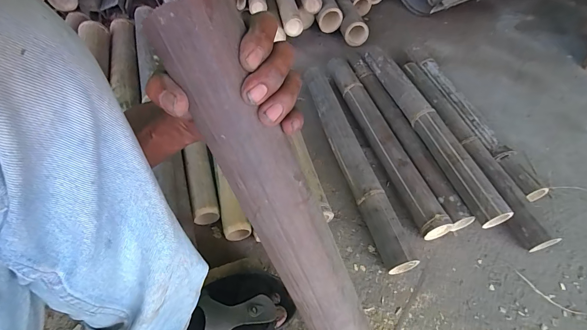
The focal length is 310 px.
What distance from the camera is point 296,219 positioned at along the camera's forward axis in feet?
0.833

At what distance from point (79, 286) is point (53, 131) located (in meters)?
0.130

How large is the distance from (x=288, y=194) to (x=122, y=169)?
0.402ft

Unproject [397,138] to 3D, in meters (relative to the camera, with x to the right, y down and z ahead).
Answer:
(0.267, -0.067, 0.804)

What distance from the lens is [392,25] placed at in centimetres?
131.2

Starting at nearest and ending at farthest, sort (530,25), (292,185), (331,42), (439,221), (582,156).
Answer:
1. (292,185)
2. (439,221)
3. (582,156)
4. (331,42)
5. (530,25)

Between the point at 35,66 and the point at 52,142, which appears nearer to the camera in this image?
the point at 35,66

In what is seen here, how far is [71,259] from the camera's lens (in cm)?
21.5

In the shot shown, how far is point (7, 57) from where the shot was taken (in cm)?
13.7

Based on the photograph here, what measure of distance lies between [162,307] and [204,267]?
0.202 ft

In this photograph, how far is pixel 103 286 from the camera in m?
0.261

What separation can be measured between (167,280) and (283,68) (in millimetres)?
229

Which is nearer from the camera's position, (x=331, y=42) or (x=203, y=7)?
(x=203, y=7)

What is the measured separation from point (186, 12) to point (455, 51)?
1.271 meters

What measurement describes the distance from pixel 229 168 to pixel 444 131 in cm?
66.4

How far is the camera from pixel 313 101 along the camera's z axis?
0.909 meters

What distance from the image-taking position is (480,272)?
65.6 cm

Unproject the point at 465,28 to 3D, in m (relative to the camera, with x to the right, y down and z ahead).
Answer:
(0.768, -0.606, 1.389)

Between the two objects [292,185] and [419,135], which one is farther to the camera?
[419,135]

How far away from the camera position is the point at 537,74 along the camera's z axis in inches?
46.21

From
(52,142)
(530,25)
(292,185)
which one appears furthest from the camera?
(530,25)

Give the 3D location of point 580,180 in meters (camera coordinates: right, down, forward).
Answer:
(0.766, 0.041, 0.833)

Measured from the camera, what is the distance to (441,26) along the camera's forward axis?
1.378m
